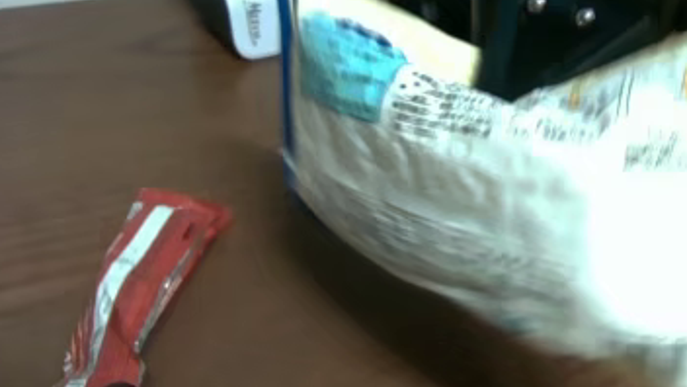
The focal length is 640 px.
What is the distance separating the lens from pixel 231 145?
44.5 cm

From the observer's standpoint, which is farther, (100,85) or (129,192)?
(100,85)

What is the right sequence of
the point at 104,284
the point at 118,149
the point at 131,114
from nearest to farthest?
1. the point at 104,284
2. the point at 118,149
3. the point at 131,114

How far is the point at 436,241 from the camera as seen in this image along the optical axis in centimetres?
21.2

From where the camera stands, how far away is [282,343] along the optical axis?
1.059 feet

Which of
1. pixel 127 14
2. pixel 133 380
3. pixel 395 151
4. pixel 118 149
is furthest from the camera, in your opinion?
pixel 127 14

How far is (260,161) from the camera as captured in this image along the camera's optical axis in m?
0.434

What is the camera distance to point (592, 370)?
31.3 centimetres

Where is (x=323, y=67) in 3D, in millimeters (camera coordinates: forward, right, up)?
(219, -6, 43)

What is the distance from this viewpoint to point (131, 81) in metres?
0.501

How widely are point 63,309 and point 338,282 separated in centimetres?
13.6

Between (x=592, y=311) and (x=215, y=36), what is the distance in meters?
0.455

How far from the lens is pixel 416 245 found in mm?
219

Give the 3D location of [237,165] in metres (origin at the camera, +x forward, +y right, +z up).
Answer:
(0.429, -0.067, 0.018)

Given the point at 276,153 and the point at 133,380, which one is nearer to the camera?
the point at 133,380

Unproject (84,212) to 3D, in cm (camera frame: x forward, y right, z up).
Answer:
(39.0, -14.6, -1.1)

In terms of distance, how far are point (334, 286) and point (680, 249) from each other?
0.209 m

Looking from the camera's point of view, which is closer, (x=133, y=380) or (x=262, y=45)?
(x=133, y=380)

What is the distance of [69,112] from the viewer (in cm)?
46.6

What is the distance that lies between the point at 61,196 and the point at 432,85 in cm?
27.7

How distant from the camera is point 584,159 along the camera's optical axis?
173mm

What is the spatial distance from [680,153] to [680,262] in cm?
3.3

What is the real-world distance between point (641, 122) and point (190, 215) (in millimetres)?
276
